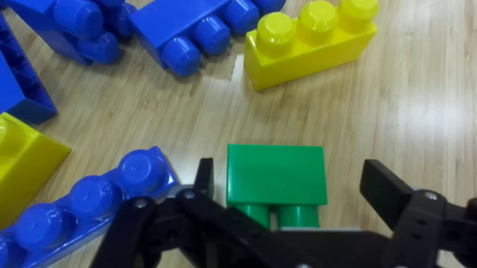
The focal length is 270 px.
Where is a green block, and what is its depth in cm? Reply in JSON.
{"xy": [275, 173], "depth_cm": 16.9}
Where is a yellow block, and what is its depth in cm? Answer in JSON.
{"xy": [299, 47], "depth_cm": 20.3}
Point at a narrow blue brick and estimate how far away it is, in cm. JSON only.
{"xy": [183, 27], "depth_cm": 21.6}
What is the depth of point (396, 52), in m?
0.24
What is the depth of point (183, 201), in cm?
11.1
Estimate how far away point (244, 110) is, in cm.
22.5
